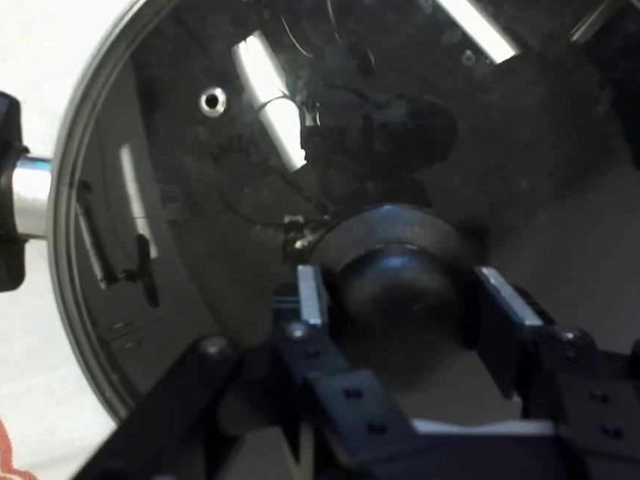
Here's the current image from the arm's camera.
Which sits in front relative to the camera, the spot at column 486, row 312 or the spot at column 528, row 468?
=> spot at column 528, row 468
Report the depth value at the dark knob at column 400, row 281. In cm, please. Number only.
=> 15.3
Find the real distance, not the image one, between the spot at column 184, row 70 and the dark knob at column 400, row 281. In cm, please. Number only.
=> 10.4
